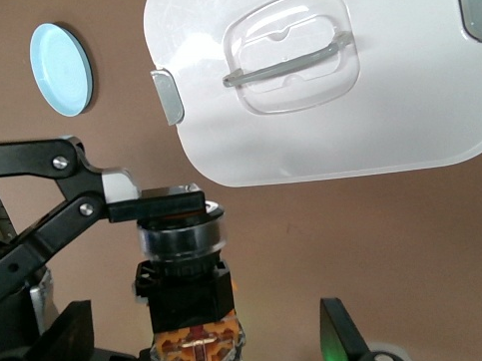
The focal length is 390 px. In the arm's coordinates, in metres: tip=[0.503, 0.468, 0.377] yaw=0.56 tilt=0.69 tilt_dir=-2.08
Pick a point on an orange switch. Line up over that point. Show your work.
Orange switch: pixel (195, 349)
Where the gripper would land: (206, 306)
Offset right in the picture ≈ 0.009 m (measured in the arm's xy plane; from this camera angle, the point appears left of the landing spot)
Offset up in the picture ≈ -0.002 m
Picture right, in the arm's axes = (cos(yaw), sin(yaw)) = (cos(0.56), sin(0.56)) = (0.847, 0.531)
Picture up, in the arm's axes = (-sin(yaw), cos(yaw)) = (-0.531, 0.847)
Move = offset right × picture right + offset up × picture up = 0.009 × (0.847, 0.531) + (-0.002) × (-0.531, 0.847) = (0.009, 0.003) m
New position = tip + move = (0.503, 0.468) + (0.009, 0.003) = (0.512, 0.471) m
Distance to move = √(0.009² + 0.003²) = 0.009 m
Already lined up (within 0.02 m)? 0.009 < 0.02, so yes
